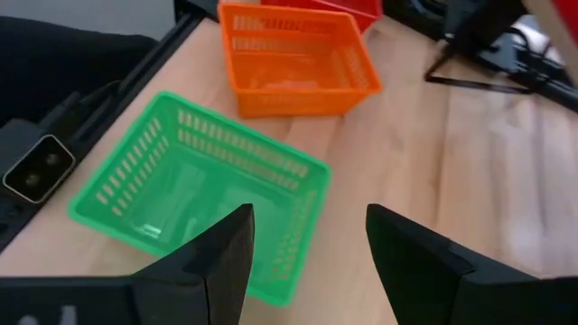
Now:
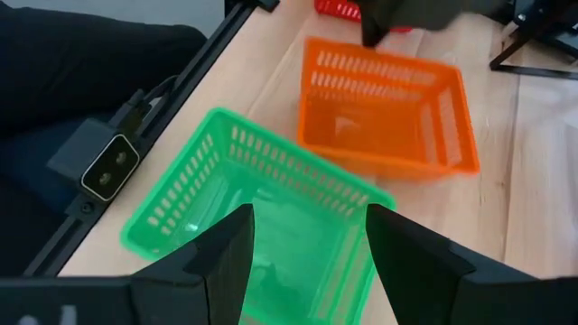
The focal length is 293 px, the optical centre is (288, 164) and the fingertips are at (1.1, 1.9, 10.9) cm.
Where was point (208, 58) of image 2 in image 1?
[157, 60]
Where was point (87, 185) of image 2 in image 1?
[10, 186]
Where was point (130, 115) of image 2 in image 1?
[64, 116]
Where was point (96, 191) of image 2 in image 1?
[22, 193]
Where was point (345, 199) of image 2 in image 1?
[288, 172]
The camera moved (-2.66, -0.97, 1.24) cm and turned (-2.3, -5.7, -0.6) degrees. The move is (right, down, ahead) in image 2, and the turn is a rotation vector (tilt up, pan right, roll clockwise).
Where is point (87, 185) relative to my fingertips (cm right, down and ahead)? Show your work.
Same point in image 1: (10, 186)
Lens distortion: small
Corrected for the turn = (10, 186) rotated by (2.3, 5.7, 0.6) degrees = (61, 170)
Shift in x = 61 - 87 = -26 px
Pixels from centre = 61 - 288 = -227 px
Depth = (focal length * move right - pixels from centre * move ahead) / shift = (293 * (-2.66) - (-227) * 1.24) / (-26) = (-779.38 - (-281.48)) / (-26) = -497.9 / (-26) = 19.1 cm
Right of the camera = (x - centre x) * depth / focal length = (87 - 288) * 19.1 / 293 = -13.1 cm
Down from the camera = (y - centre y) * depth / focal length = (185 - 164) * 19.1 / 293 = 1.4 cm
From the fingertips = (right, down, depth) - fingertips = (-13.1, 1.4, 19.1) - (1.1, 1.9, 10.9) = (-14.2, -0.5, 8.2) cm
If I closed now, would that point be between the fingertips? no
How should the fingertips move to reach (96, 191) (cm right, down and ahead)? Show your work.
Same point in image 1: (22, 193)
Lens distortion: small
Corrected for the turn = (22, 193) rotated by (2.3, 5.7, 0.6) degrees = (71, 177)
Shift in x = 71 - 96 = -25 px
Pixels from centre = 71 - 288 = -217 px
Depth = (focal length * move right - pixels from centre * move ahead) / shift = (293 * (-2.66) - (-217) * 1.24) / (-25) = (-779.38 - (-269.08)) / (-25) = -510.3 / (-25) = 20.4 cm
Right of the camera = (x - centre x) * depth / focal length = (96 - 288) * 20.4 / 293 = -13.4 cm
Down from the camera = (y - centre y) * depth / focal length = (191 - 164) * 20.4 / 293 = 1.9 cm
From the fingertips = (right, down, depth) - fingertips = (-13.4, 1.9, 20.4) - (1.1, 1.9, 10.9) = (-14.5, 0.0, 9.5) cm
If I closed now, would that point be between the fingertips? no
